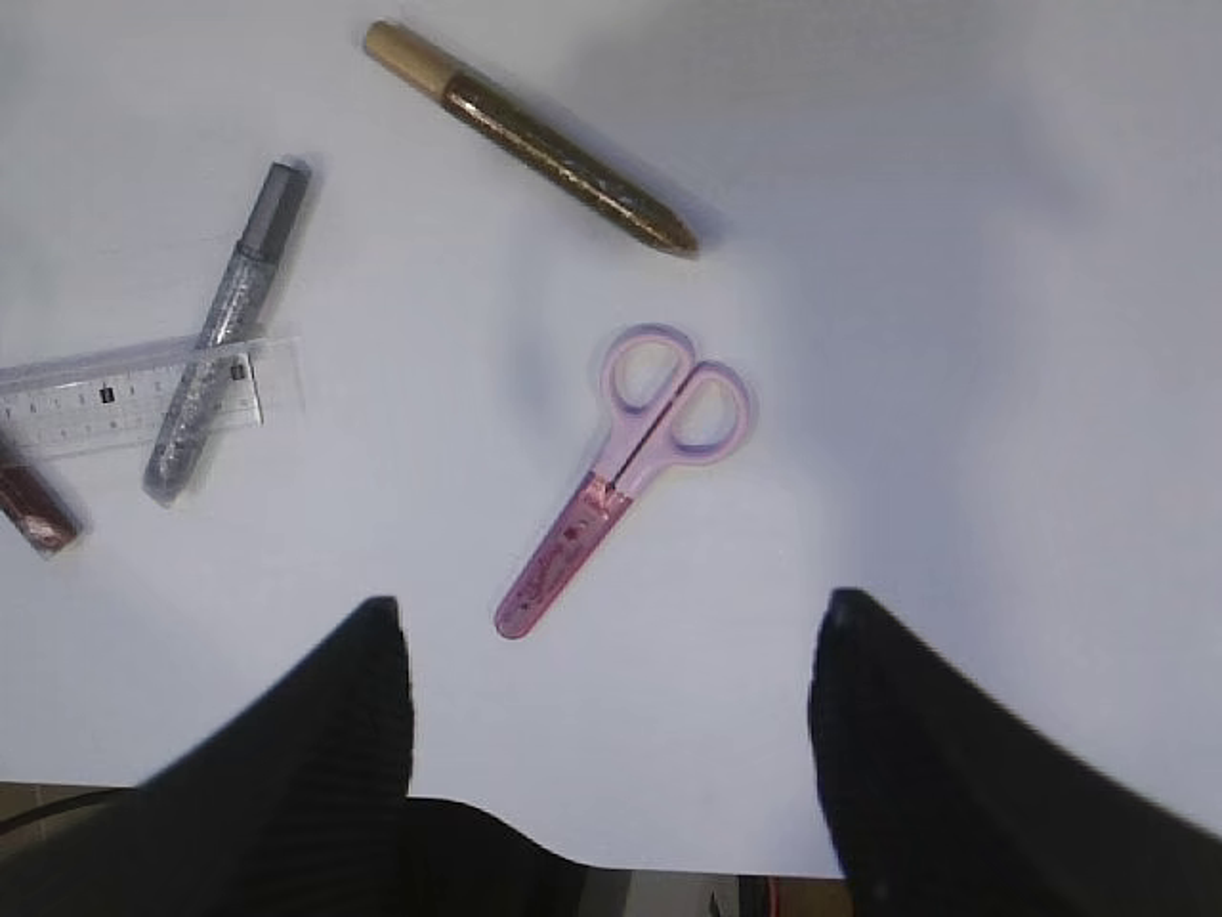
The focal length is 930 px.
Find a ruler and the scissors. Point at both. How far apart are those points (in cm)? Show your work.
Ruler: at (73, 405), depth ≈ 33.7 cm
Scissors: at (642, 447), depth ≈ 31.9 cm
Gap across the image ≈ 20.3 cm
Depth gap = 33.7 - 31.9 = 1.8 cm
Total distance = √(gap across the image² + depth gap²) = √(20.3² + 1.8²) = 20.4 cm
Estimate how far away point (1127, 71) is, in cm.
28.8
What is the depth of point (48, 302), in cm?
34.9
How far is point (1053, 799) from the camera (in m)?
0.074
